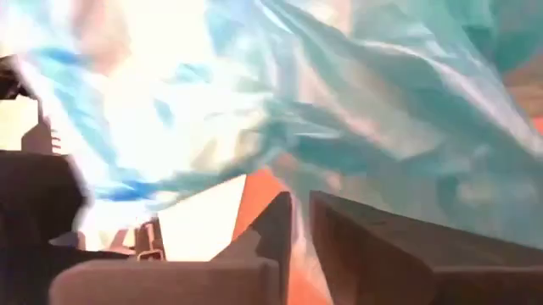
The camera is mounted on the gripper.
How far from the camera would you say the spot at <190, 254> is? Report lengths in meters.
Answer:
Approximately 0.430 meters.
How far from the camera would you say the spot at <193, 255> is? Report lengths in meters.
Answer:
Approximately 0.428 meters.
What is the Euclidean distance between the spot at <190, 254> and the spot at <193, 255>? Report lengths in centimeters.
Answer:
Approximately 0.5 centimeters.
